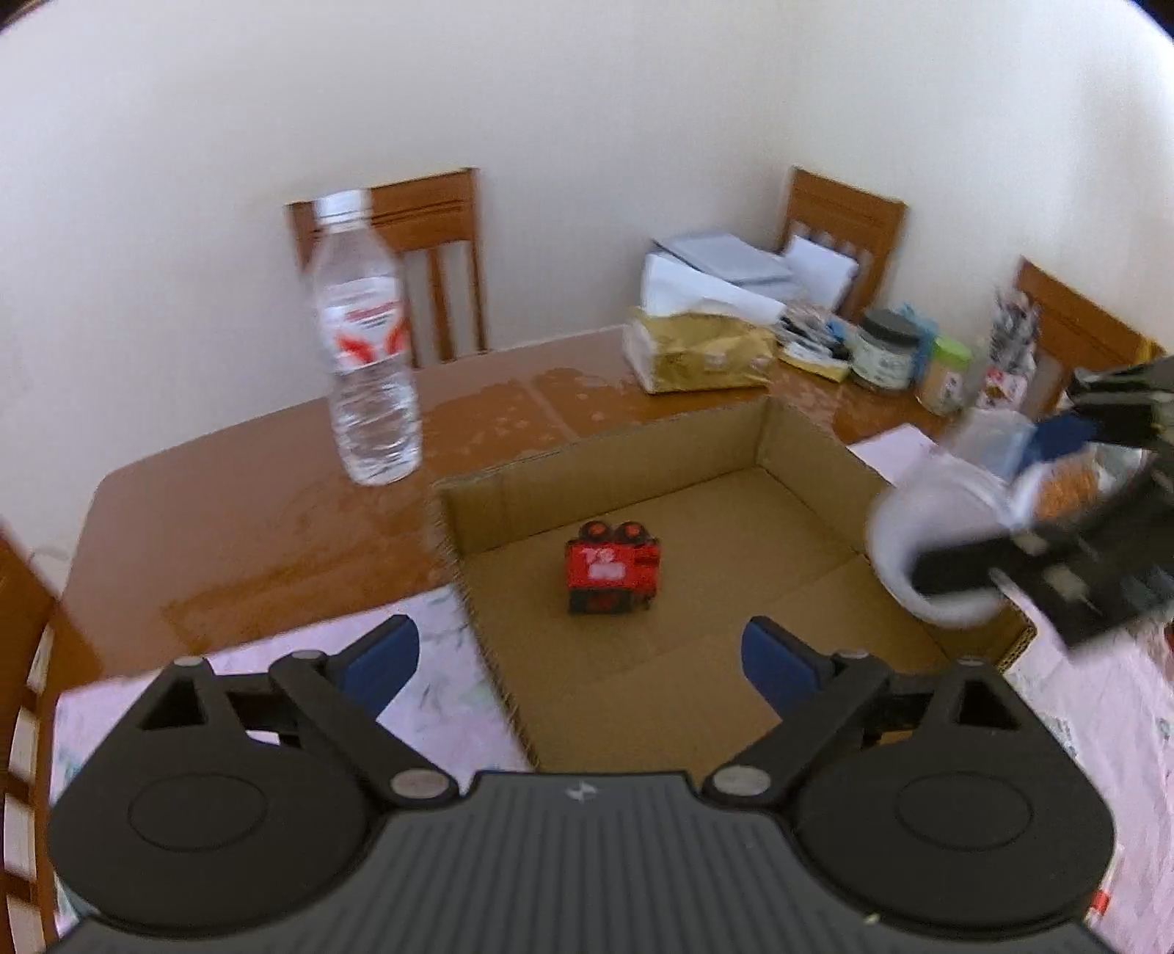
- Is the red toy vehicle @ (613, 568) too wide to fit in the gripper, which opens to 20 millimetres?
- Yes.
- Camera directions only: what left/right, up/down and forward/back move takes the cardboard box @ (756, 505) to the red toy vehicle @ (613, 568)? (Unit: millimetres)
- Left: 106 millimetres; down: 31 millimetres; back: 82 millimetres.
